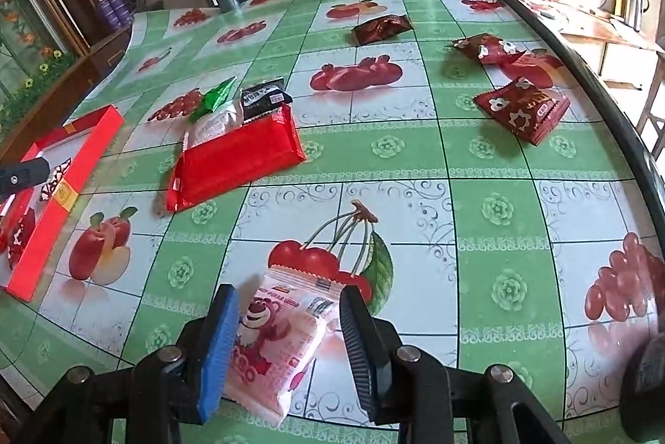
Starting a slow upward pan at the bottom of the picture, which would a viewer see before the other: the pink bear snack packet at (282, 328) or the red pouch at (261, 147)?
the pink bear snack packet
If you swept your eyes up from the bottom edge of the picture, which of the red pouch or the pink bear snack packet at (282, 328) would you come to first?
the pink bear snack packet
